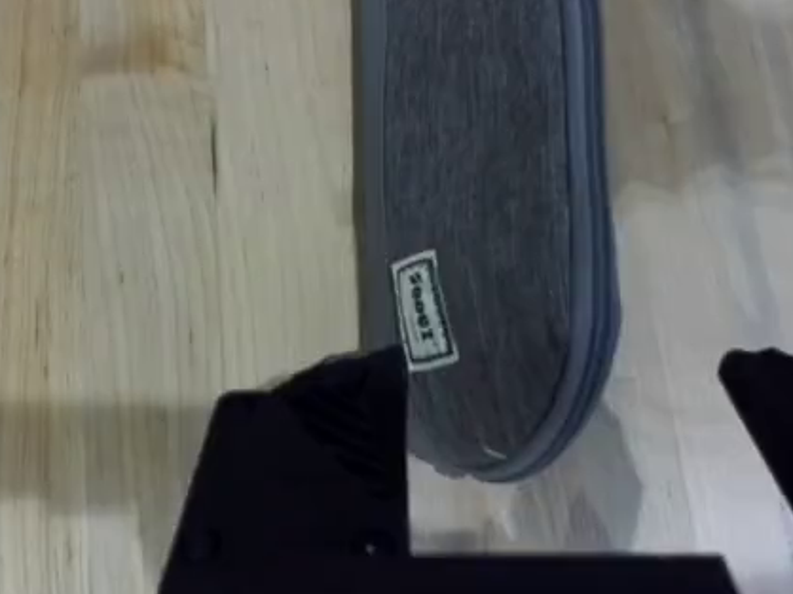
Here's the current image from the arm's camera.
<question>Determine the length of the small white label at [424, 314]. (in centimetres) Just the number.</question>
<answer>3.8</answer>
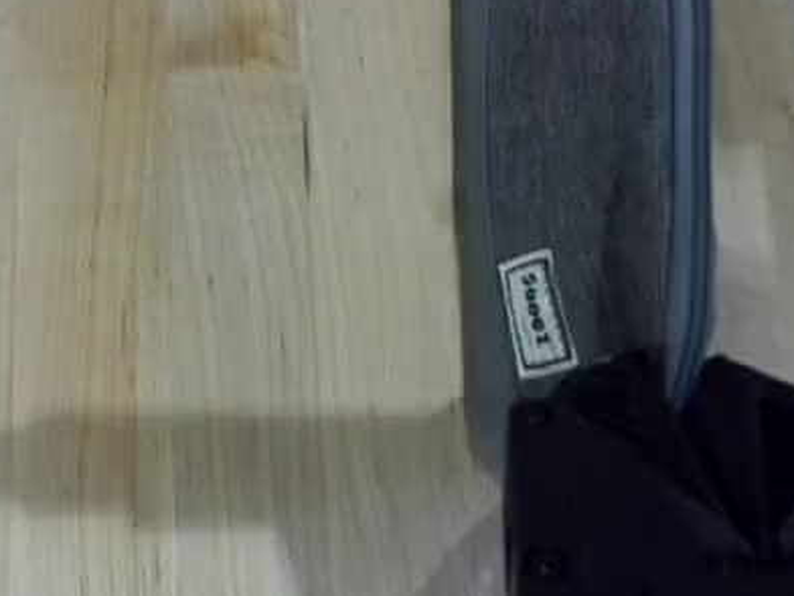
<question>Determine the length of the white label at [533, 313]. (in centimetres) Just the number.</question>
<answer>3.8</answer>
